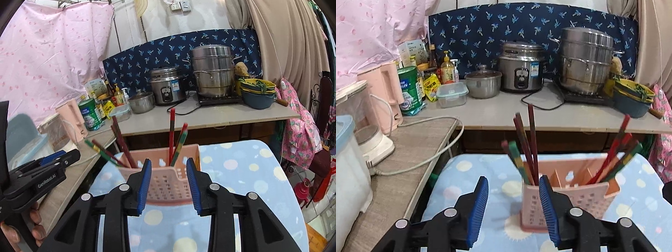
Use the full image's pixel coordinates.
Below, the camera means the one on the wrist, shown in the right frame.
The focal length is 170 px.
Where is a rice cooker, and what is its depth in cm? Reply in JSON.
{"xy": [522, 66], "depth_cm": 78.0}
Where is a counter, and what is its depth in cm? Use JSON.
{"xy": [567, 119], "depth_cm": 64.7}
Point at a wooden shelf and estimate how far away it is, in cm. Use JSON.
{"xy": [401, 155], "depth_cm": 40.4}
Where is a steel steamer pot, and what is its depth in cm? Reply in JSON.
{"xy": [587, 61], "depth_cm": 65.8}
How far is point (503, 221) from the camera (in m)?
0.33
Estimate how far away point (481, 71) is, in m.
0.79
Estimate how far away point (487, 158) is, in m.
0.51
